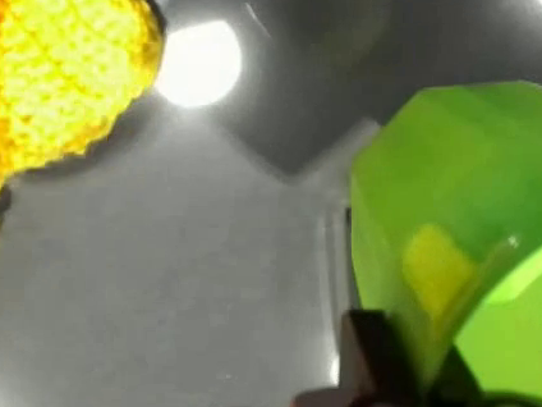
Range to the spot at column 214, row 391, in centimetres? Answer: Approximately 41.4 centimetres.
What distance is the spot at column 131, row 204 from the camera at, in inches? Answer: Approximately 15.0 inches.
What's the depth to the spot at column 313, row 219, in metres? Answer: Approximately 0.386 metres.
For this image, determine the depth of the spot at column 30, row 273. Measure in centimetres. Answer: Approximately 38.8 centimetres.
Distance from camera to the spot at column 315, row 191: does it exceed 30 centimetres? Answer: Yes.
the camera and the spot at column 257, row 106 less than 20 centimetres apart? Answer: No.
